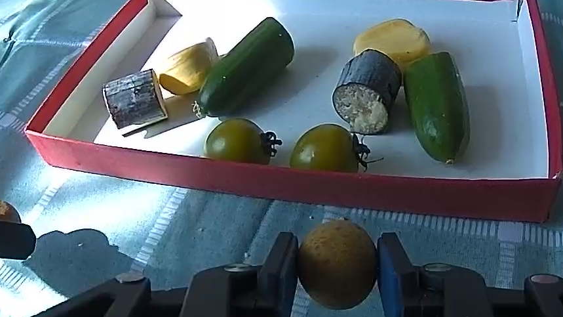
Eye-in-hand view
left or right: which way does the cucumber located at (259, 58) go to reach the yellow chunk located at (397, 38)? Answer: right
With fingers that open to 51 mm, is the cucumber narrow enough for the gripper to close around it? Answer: Yes
